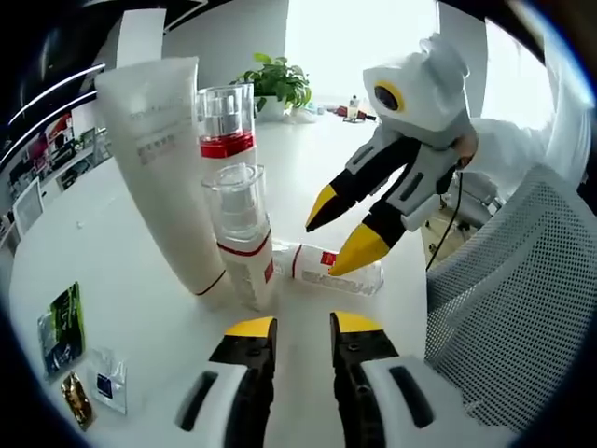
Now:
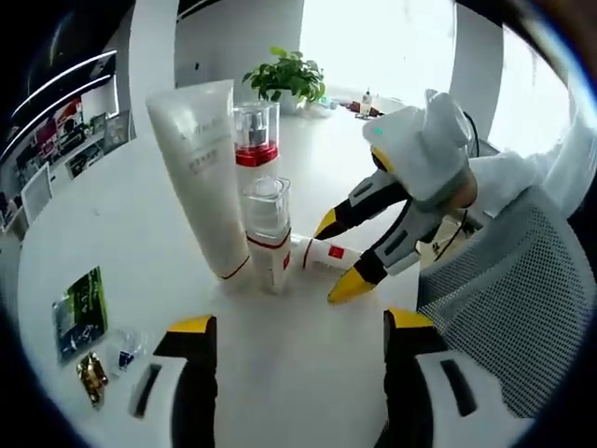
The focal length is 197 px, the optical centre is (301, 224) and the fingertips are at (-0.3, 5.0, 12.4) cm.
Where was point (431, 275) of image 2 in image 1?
[440, 276]
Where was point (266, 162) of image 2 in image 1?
[238, 153]
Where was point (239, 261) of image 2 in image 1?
[213, 275]
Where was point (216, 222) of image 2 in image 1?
[179, 225]
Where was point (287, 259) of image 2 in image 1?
[270, 270]
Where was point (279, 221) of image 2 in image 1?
[254, 220]
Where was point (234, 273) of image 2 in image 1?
[209, 288]
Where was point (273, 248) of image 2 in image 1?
[250, 255]
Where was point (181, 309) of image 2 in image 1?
[158, 328]
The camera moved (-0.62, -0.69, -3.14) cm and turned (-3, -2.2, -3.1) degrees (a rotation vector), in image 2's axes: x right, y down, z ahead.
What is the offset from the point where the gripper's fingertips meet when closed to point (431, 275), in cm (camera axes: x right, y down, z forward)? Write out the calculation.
Match in image 1: (440, 276)
Lens distortion: significant, but it mostly cancels in the depth
Without the rotation = (440, 276) rotated by (3, 2.2, 3.1) degrees = (447, 274)
Shift in x = 447 - 431 = 16 px
Pixels from centre = 447 - 301 = 146 px
Depth = (focal length * move right - pixels from centre * move ahead) / shift = (197 * (-0.62) - 146 * (-3.14)) / 16 = (-122.14 - (-458.44)) / 16 = 336.3 / 16 = 21.0 cm
Right of the camera ≈ 16.9 cm
Down from the camera ≈ 6.8 cm
Offset = (right, down, depth) - fingertips = (16.9, 6.8, 21.0) - (-0.3, 5.0, 12.4) = (17.2, 1.8, 8.6) cm
Between the fingers? no
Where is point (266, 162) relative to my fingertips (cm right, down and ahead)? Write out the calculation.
Match in image 1: (238, 153)
Lens distortion: too large to triangulate
Estimated depth ≈ 15.3 cm
Right of the camera ≈ -2.9 cm
Down from the camera ≈ -5.0 cm
Offset = (right, down, depth) - fingertips = (-2.9, -5.0, 15.3) - (-0.3, 5.0, 12.4) = (-2.6, -10.0, 2.9) cm
Between the fingers? no
